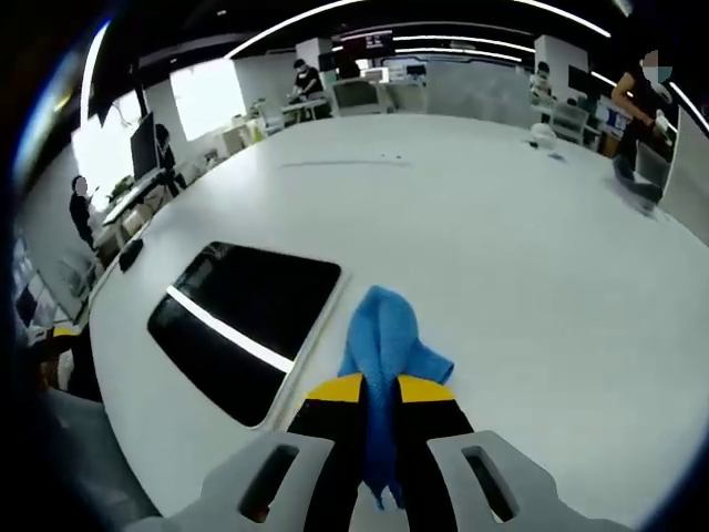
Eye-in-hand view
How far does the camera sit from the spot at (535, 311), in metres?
0.153
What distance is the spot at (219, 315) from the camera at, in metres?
0.186
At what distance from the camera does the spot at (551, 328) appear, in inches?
5.5
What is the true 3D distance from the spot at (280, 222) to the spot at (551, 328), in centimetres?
31.7
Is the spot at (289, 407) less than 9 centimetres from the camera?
No
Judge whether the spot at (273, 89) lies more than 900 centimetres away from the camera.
No
